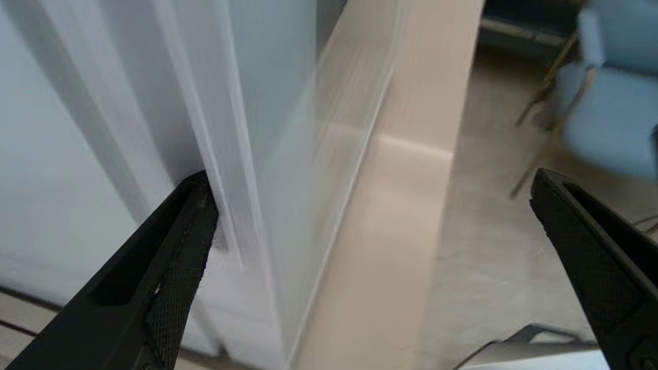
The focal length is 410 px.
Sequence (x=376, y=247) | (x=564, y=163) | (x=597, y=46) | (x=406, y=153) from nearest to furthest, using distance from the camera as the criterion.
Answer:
(x=376, y=247), (x=406, y=153), (x=597, y=46), (x=564, y=163)

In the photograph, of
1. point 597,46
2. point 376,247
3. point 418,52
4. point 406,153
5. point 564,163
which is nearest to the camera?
point 376,247

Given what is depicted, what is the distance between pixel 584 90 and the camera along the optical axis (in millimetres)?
1260

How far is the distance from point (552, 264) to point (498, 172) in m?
0.430

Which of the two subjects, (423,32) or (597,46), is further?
(597,46)

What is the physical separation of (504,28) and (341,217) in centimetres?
186.0

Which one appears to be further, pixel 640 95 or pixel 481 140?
pixel 481 140

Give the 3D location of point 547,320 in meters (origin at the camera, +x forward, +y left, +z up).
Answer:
(1.307, -0.722, -0.445)

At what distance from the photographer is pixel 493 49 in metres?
2.216

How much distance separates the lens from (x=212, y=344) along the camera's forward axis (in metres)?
0.273

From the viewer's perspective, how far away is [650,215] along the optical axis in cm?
157.8

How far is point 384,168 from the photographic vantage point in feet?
1.458

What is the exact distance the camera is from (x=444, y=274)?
1.365 meters

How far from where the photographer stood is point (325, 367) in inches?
12.19

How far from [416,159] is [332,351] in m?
0.232

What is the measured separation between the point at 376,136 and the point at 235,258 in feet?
1.110

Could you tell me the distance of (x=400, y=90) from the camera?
53.3cm

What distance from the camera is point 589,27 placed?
1.325 meters

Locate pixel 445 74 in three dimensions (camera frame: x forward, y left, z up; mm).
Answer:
(559, -161, 152)

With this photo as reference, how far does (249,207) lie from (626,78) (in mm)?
1738

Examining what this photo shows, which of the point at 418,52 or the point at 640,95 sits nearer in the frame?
the point at 418,52

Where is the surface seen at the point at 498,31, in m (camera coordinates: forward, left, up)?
(1.905, -0.797, 0.719)

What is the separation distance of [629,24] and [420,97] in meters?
1.285
